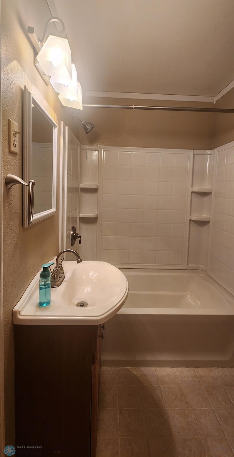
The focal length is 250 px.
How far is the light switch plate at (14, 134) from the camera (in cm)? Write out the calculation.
Opposite edges: (14, 121), (14, 154)
True size ≈ 11.5 cm
Apparent size = 154 − 121 = 33 px
Depth = focal length × true size / apparent size = 250 × 11.5 / 33 = 87.1 cm
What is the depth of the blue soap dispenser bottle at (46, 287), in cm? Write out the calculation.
Opposite edges: (47, 263), (43, 307)
True size ≈ 18.1 cm
Apparent size = √((47 − 43)² + (307 − 263)²) = 44 px
Depth = focal length × true size / apparent size = 250 × 18.1 / 44 = 102.8 cm
